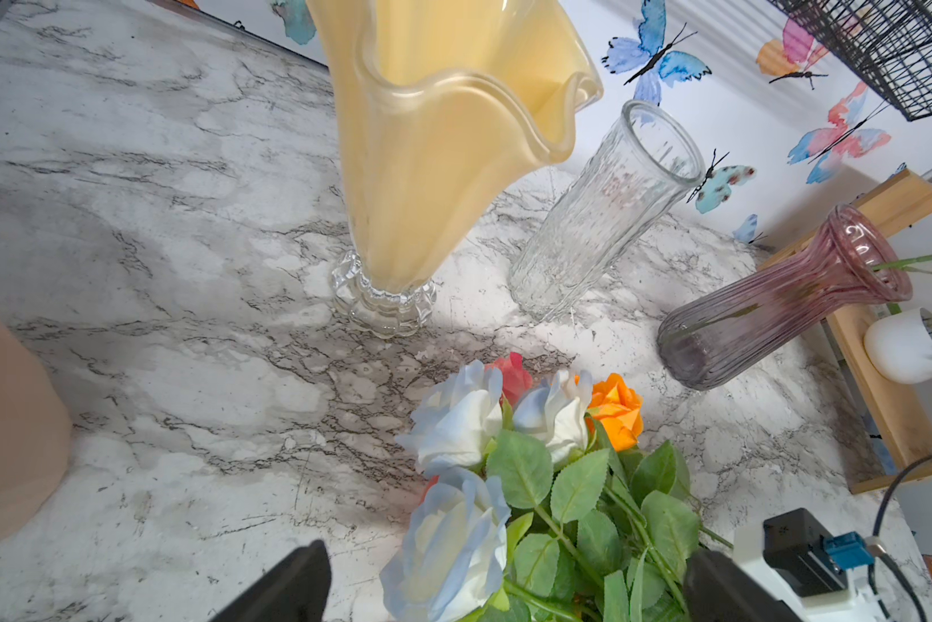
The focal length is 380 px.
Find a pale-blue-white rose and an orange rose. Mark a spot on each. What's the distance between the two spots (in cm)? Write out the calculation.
Pale-blue-white rose: pixel (440, 577), depth ≈ 17.2 cm
Orange rose: pixel (616, 403), depth ≈ 29.1 cm
Difference across the image ≈ 12.6 cm
Depth difference = 29.1 - 17.2 = 11.9 cm
Straight-line distance = √(difference across the image² + depth difference²) = √(12.6² + 11.9²) = 17.3 cm
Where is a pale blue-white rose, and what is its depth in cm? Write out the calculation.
Pixel: (551, 408)
Edge pixels: (536, 387), (588, 433)
Span in the image = √((588 - 536)² + (433 - 387)²) = 69 px
Physical span ≈ 4.4 cm
Depth = focal length · physical span / span in the image = 380 · 4.4 / 69 = 24.2 cm
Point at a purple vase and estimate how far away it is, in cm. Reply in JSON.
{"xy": [722, 332], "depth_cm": 40.9}
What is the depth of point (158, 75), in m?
0.335
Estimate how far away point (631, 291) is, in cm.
50.3
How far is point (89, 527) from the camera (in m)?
0.214
